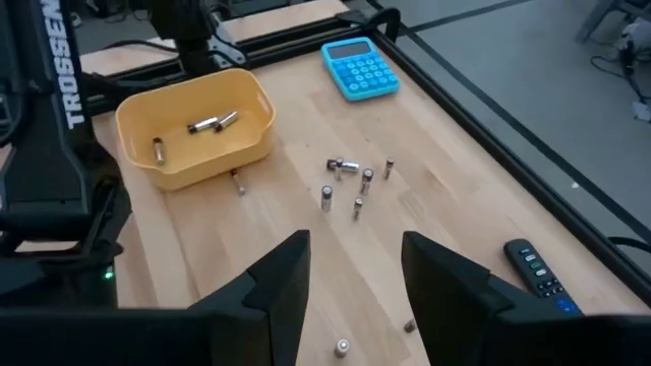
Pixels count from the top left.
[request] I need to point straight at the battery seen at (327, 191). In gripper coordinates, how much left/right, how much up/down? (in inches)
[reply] left by 0.5; down by 4.1
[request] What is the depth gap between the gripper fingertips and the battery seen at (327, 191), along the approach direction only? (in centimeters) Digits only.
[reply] 30.2
